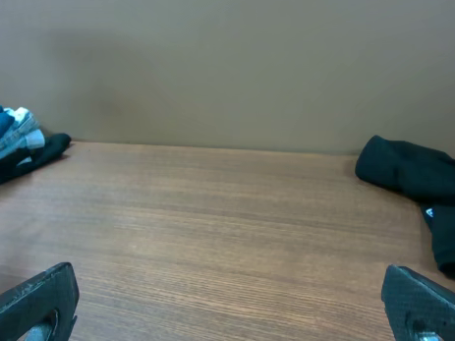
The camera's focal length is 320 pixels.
Operator: How far must you still advance to be level with the black garment at (415, 170)? Round it.
Robot: 33 cm.
Operator: Where does the black garment at (415, 170) sit, left or right, with respect to the gripper?
Robot: Easy: right.
